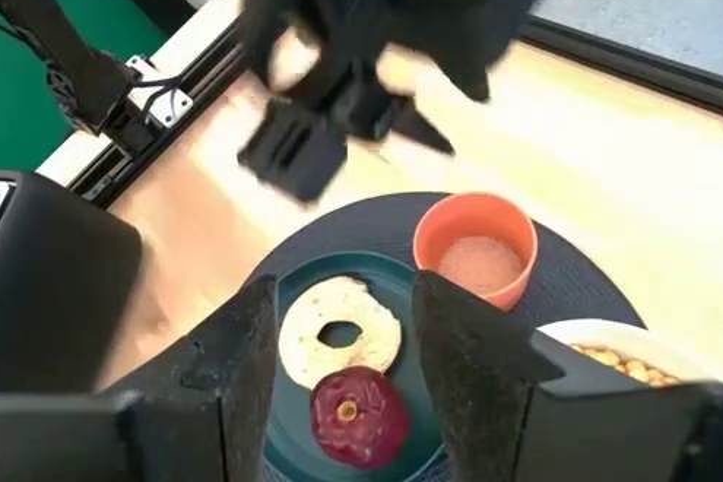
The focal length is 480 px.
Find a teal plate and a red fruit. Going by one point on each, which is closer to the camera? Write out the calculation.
Teal plate: at (287, 444), depth ≈ 39.3 cm
Red fruit: at (361, 430), depth ≈ 31.4 cm
Comparison: 31.4 < 39.3
Answer: red fruit
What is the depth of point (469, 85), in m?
0.254
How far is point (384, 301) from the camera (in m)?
0.419
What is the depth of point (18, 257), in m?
0.429
